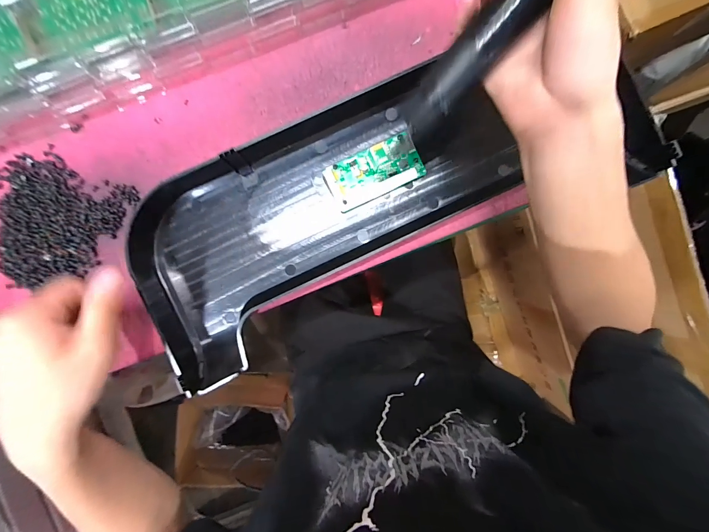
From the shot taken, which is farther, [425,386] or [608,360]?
[425,386]

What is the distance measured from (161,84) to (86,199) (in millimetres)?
138

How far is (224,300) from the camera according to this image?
1.079ft

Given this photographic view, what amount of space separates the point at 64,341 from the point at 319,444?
0.247m

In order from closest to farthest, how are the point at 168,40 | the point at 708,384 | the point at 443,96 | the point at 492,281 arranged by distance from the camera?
1. the point at 443,96
2. the point at 168,40
3. the point at 708,384
4. the point at 492,281

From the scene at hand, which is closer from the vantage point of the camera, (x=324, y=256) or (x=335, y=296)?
(x=324, y=256)

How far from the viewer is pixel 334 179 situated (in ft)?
1.061

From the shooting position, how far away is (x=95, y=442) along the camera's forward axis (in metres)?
0.247

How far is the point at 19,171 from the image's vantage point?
0.322 metres

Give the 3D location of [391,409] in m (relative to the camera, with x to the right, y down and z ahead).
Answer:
(0.044, 0.168, 0.379)

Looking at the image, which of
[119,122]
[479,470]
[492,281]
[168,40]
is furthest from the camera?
[492,281]

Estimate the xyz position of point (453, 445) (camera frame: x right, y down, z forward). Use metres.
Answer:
(0.090, 0.163, 0.292)

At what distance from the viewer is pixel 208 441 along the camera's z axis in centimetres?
90.0

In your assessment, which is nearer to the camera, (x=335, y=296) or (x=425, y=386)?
(x=425, y=386)

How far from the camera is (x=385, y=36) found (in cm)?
33.7

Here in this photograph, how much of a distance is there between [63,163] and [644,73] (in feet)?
5.352

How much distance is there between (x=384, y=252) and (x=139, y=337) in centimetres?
26.7

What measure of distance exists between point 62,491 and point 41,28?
0.392 metres

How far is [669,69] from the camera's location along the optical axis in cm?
107.2

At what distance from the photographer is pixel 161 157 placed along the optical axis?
331mm

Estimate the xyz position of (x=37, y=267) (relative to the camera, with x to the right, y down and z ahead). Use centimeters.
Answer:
(-31.1, 0.2, 31.6)

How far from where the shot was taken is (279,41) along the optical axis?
33.0 cm

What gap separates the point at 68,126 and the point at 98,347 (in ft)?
0.774
